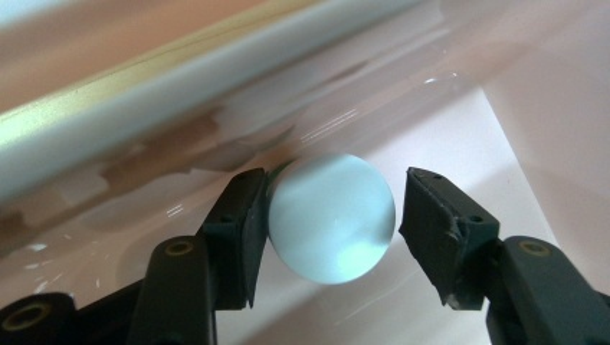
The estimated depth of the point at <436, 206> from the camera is 8.2cm.
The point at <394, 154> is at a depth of 15.7cm.
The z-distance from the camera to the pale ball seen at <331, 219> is 7.9cm.
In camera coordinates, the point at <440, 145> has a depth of 16.3cm.
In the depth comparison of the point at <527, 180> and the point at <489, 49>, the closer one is the point at <489, 49>.
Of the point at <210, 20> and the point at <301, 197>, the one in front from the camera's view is the point at <301, 197>.
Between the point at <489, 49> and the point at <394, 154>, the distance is 6.7cm.
